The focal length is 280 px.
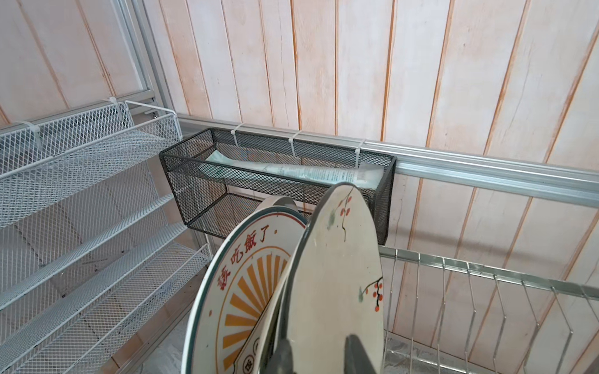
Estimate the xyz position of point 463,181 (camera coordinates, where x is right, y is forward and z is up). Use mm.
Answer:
(216, 349, 7)

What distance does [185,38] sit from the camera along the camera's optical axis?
49.5cm

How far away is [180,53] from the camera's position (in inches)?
20.21

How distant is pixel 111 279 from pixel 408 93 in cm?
51.1

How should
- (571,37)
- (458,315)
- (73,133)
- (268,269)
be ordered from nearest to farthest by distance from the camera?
(268,269)
(571,37)
(73,133)
(458,315)

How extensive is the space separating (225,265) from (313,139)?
0.937ft

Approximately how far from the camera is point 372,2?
13.71 inches

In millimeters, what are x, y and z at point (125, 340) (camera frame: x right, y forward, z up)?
(-280, 462, -233)

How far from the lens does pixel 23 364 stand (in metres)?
0.364

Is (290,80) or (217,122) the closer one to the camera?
(290,80)

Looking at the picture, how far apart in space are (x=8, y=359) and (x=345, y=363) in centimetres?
47.7

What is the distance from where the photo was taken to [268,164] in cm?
40.0

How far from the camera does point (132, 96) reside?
51.3 cm

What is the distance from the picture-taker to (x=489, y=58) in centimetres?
31.5

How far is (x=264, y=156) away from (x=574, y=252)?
18.68 inches

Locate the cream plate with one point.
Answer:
(337, 264)

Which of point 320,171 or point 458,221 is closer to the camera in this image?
point 320,171

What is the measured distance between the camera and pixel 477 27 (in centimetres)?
30.9
